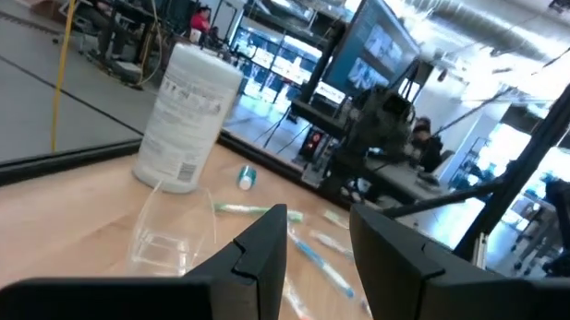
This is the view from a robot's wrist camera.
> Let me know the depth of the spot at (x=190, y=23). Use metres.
From the viewpoint of this photo, the spot at (x=190, y=23) is 4.81m away.
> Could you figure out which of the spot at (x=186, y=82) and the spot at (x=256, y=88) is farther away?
Between the spot at (x=186, y=82) and the spot at (x=256, y=88), the more distant from the lens is the spot at (x=256, y=88).
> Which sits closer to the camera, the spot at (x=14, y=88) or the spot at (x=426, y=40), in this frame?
Looking at the spot at (x=14, y=88) and the spot at (x=426, y=40), what sits nearer the lens is the spot at (x=14, y=88).
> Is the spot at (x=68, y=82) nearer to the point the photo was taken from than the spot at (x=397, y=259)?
No
